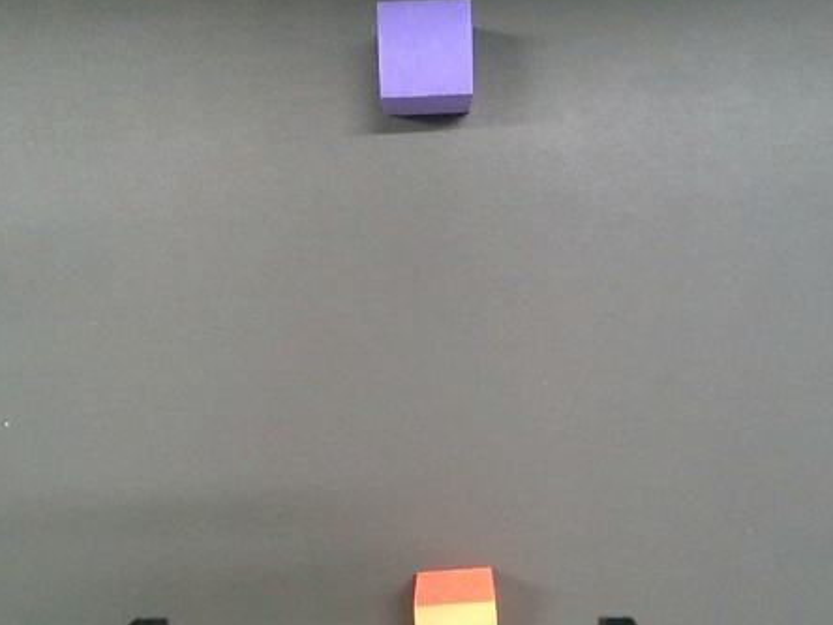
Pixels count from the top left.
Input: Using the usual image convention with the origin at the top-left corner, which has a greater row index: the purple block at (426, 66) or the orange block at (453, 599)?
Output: The orange block.
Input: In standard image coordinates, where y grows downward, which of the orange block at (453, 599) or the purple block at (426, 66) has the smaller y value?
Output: The purple block.
